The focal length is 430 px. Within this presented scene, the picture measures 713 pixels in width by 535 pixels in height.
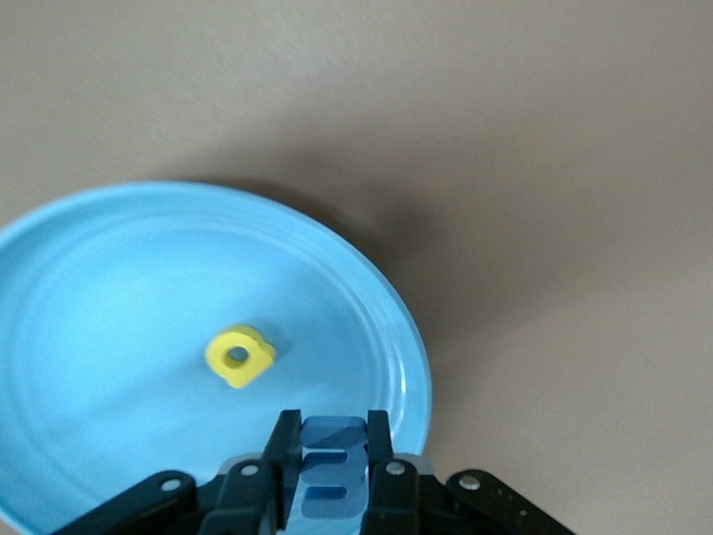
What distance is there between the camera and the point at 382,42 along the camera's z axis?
6.37 inches

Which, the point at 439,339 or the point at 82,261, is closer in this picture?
the point at 82,261

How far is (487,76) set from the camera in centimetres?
16.9

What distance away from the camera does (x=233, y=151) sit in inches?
6.67

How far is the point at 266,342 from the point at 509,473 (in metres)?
0.151

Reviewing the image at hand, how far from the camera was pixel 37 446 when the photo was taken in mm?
194

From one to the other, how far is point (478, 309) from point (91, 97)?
18.0 centimetres

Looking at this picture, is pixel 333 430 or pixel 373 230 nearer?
pixel 333 430

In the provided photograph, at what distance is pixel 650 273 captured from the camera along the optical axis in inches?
7.94

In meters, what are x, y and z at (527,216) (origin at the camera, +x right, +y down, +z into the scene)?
(0.073, -0.024, 0.188)

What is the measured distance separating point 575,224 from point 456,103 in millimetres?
76

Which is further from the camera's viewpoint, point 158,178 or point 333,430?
point 158,178

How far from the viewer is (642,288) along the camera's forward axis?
0.204 metres

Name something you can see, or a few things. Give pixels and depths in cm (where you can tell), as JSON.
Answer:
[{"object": "blue letter", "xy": [332, 467], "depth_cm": 13.9}, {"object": "yellow ring-shaped letter", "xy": [241, 357]}]

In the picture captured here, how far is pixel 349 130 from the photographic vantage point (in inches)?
6.72

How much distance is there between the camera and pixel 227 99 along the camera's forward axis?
0.164 m

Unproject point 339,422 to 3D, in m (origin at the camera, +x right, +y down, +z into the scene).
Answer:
(-0.007, 0.051, 0.147)

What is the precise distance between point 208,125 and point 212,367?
10.0 cm
